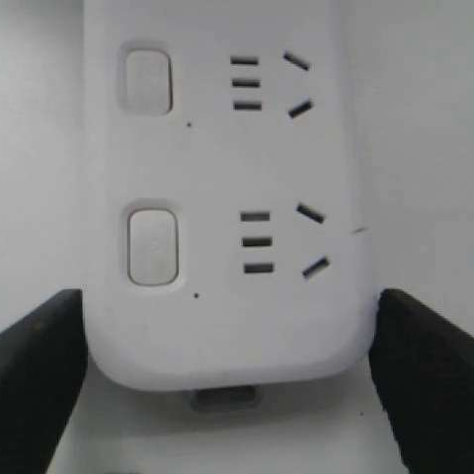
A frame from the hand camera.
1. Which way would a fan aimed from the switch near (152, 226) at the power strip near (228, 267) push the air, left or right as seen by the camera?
right
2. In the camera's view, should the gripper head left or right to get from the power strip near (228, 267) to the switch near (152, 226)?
left
